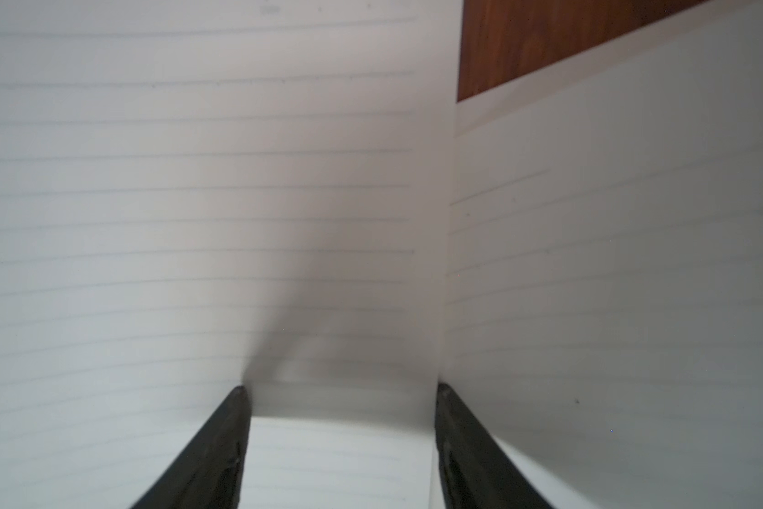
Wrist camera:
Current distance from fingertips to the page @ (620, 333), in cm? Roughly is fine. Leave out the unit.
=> 8
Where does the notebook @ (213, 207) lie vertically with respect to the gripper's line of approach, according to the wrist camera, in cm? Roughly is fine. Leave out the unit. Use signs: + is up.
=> +6
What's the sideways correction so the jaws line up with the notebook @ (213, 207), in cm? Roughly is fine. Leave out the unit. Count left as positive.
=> +4
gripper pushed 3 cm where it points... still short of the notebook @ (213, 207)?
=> Nope.
